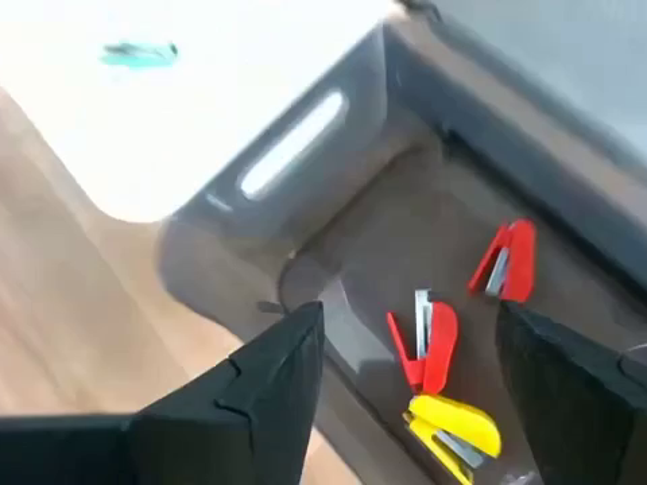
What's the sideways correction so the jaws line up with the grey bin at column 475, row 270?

Right 38 mm.

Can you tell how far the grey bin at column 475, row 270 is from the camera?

211 mm.

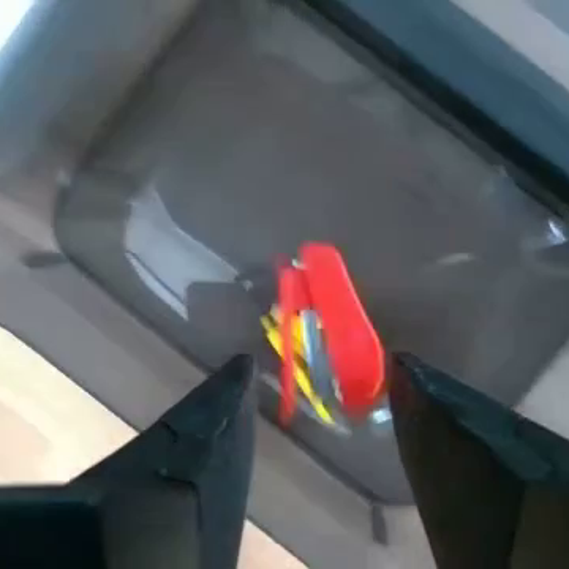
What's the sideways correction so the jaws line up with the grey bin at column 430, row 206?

Right 40 mm.

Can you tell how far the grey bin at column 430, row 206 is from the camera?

175 mm.

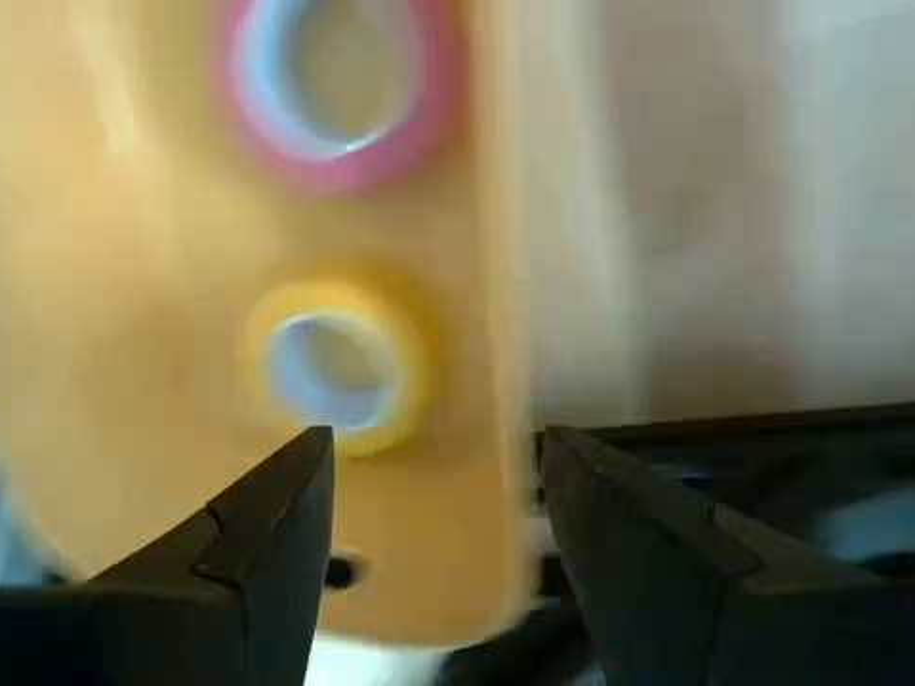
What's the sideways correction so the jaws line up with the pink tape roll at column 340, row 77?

Left 24 mm.

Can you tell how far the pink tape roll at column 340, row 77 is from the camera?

173 mm.

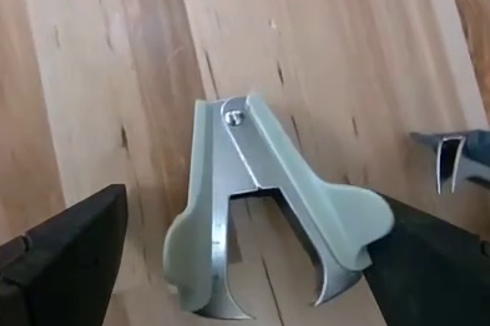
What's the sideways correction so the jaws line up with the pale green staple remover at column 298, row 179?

Right 12 mm.

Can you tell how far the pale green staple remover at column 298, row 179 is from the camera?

96 mm.

